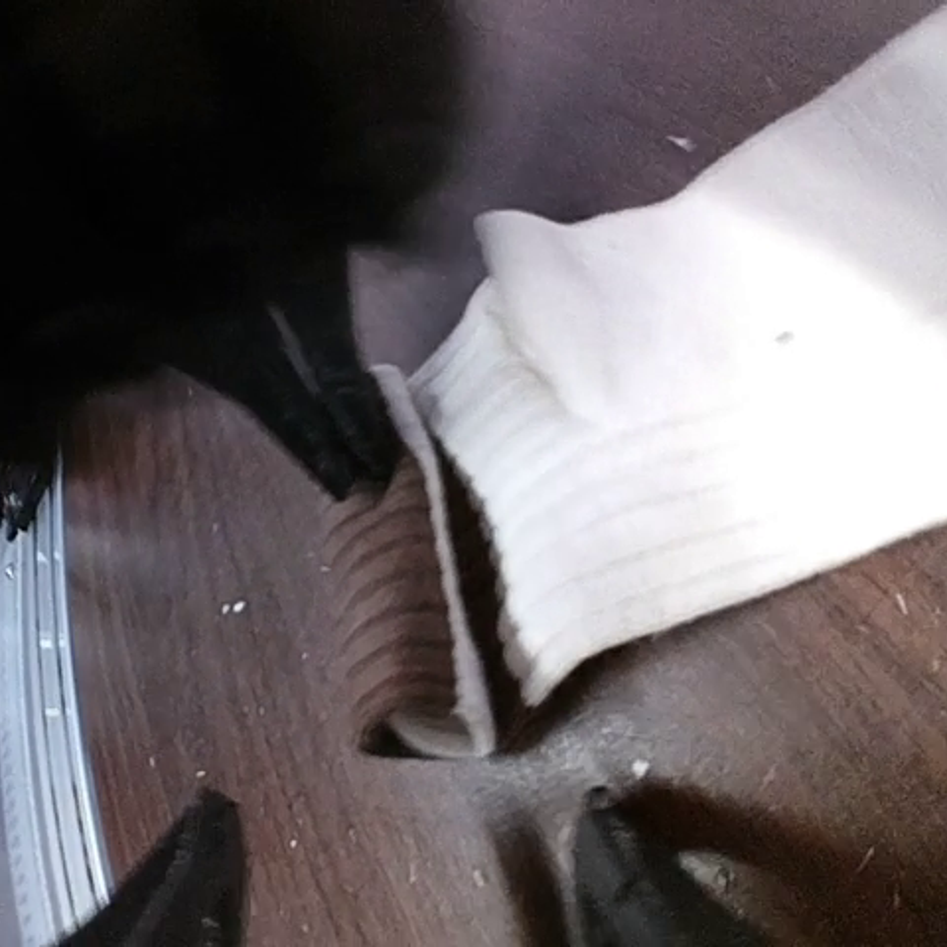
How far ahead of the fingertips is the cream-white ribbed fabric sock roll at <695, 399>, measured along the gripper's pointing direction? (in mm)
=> 32 mm
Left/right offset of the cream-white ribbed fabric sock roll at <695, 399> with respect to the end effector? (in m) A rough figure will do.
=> 0.05 m right
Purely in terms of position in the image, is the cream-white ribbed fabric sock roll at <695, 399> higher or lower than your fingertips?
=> higher
